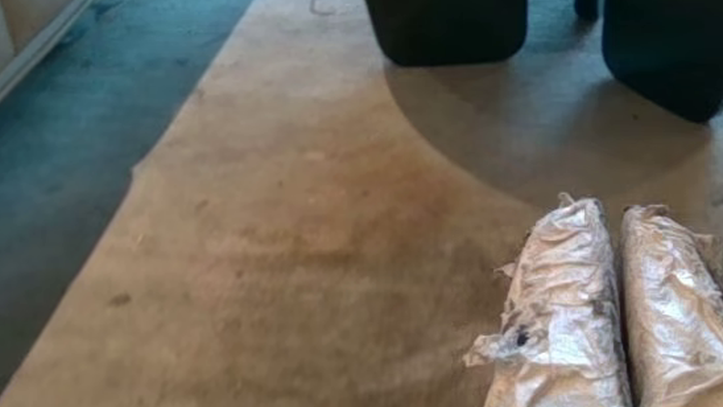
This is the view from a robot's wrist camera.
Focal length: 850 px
range to the point at (376, 341): 962 millimeters
the point at (322, 118) distance to camera: 1331 millimeters
lens-to-point at (114, 304) distance: 1064 millimeters
further back: the point at (181, 135) or the point at (380, 264): the point at (181, 135)
point-to-point distance the point at (181, 135)–the point at (694, 77): 749 millimeters
the point at (111, 249) distance to camera: 1145 millimeters
depth to the point at (694, 77): 1173 millimeters
